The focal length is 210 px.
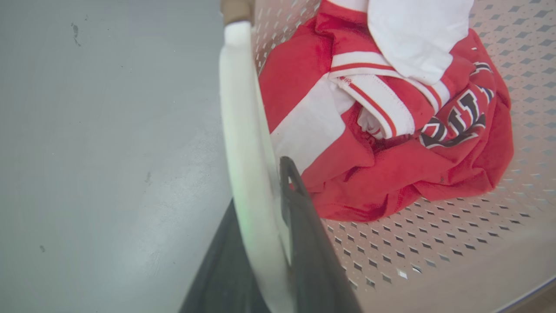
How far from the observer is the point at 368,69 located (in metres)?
0.18

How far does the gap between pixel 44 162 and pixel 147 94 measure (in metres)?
0.23

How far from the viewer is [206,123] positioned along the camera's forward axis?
16.22 inches

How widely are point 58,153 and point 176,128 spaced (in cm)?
22.1

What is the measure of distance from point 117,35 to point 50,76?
14.4 centimetres

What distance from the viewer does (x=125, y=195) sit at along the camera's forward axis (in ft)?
1.32

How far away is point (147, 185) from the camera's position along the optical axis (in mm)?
405

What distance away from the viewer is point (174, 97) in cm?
40.0

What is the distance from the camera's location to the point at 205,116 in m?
0.41

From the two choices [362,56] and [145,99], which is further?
[145,99]

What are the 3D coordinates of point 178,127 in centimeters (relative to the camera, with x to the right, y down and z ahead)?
(-18.9, -4.2, 40.5)

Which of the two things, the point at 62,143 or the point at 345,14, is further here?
the point at 62,143

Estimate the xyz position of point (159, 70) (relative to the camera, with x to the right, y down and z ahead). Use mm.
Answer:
(-219, -147, 392)

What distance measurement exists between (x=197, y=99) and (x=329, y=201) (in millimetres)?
314

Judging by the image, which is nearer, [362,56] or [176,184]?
[362,56]

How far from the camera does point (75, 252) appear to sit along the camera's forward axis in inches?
15.57

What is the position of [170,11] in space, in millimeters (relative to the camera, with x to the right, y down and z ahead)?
(-198, -253, 384)

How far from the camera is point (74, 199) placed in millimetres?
389

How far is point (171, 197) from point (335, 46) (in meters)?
0.39

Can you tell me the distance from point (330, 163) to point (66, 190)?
1.605 ft

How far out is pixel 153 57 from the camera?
0.39 meters
